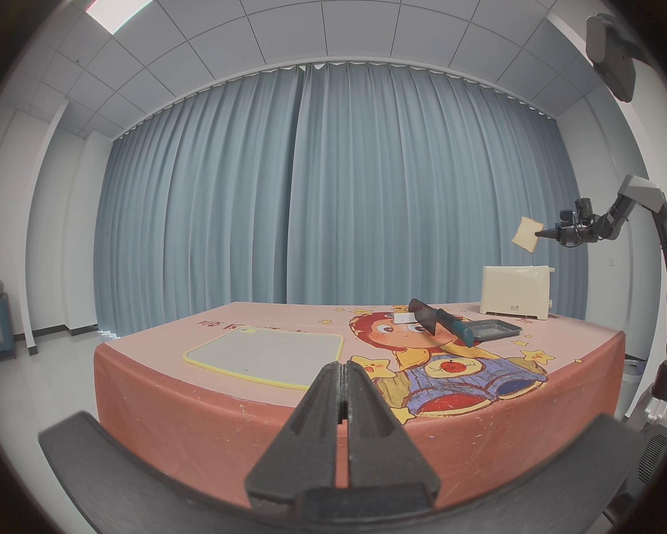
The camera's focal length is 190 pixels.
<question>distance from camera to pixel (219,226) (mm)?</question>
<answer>Maybe 1300 millimetres.</answer>
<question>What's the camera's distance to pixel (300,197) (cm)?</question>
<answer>About 123.5 centimetres.</answer>
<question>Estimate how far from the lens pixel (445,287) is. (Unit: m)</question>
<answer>Roughly 1.177 metres from the viewpoint.</answer>
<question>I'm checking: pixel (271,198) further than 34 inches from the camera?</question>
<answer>Yes</answer>
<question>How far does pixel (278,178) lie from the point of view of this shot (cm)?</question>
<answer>The depth is 123.0 centimetres.</answer>
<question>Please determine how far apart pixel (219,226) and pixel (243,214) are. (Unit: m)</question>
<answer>Roughly 0.236 metres in a straight line.</answer>
